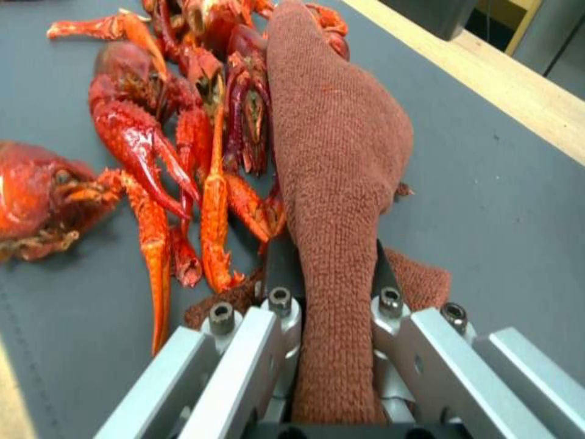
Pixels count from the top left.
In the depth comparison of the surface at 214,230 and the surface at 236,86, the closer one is the surface at 214,230.
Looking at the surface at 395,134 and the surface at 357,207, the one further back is the surface at 395,134.
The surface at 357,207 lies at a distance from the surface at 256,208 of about 55 millimetres.
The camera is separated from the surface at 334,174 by 111 millimetres.
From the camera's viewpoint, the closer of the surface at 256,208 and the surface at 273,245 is the surface at 273,245.
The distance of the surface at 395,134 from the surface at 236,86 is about 86 millimetres.
